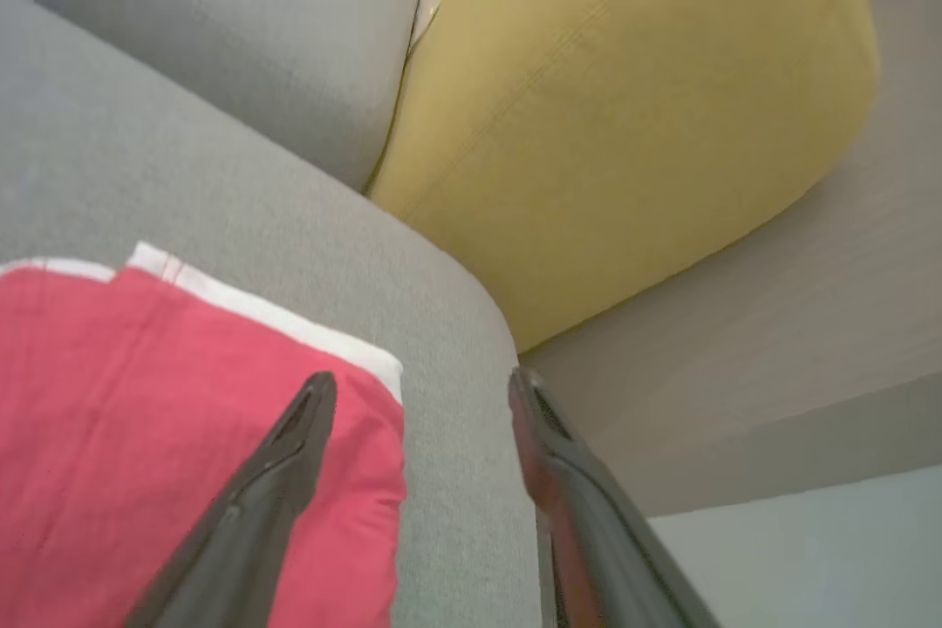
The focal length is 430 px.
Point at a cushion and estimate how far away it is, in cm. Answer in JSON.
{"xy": [597, 131], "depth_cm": 33.9}
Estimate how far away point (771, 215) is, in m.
0.387
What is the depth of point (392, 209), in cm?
46.7
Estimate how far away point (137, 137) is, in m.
0.242
